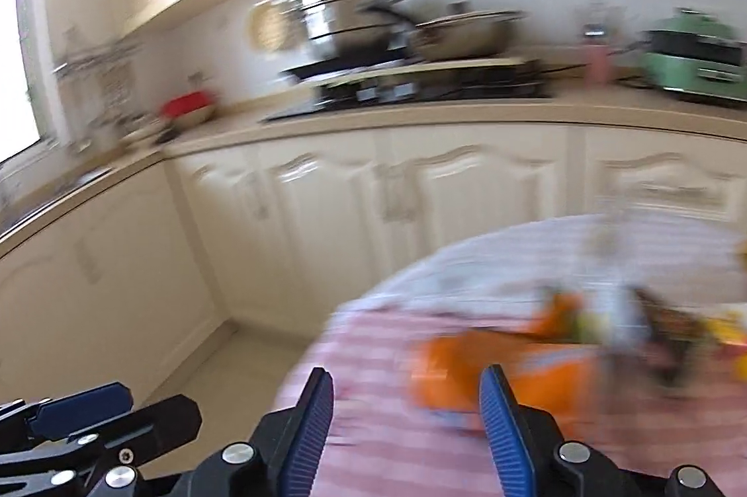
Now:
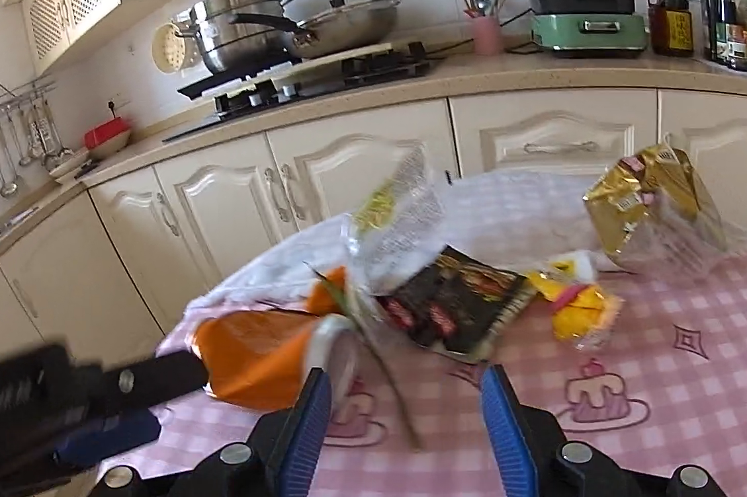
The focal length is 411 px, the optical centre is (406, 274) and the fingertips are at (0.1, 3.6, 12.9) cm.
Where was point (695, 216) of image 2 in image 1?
out of view
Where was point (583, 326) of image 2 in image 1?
out of view
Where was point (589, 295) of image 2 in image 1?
out of view
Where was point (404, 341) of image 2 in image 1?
[630, 373]
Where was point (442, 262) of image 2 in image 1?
[633, 298]
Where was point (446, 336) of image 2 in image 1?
[655, 371]
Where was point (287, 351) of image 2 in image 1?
[551, 378]
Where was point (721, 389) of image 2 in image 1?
out of view
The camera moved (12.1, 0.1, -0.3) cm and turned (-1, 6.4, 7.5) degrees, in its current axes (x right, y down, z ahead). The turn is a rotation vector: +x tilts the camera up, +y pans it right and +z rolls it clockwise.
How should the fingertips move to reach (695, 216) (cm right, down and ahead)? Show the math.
Same point in image 1: out of view, so can't triangulate
Depth by eye ≈ 23.2 cm
Right of the camera ≈ 20.1 cm
Down from the camera ≈ -4.0 cm
From the fingertips = (right, down, depth) - fingertips = (20.1, -4.0, 23.2) - (0.1, 3.6, 12.9) = (20.0, -7.6, 10.3) cm
Between the fingers? no
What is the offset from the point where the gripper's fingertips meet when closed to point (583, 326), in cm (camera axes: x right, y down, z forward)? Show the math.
Same point in image 1: out of view, so can't triangulate
Depth by eye ≈ 22.1 cm
Right of the camera ≈ 10.3 cm
Down from the camera ≈ 3.1 cm
From the fingertips = (right, down, depth) - fingertips = (10.3, 3.1, 22.1) - (0.1, 3.6, 12.9) = (10.2, -0.5, 9.2) cm
Between the fingers? no
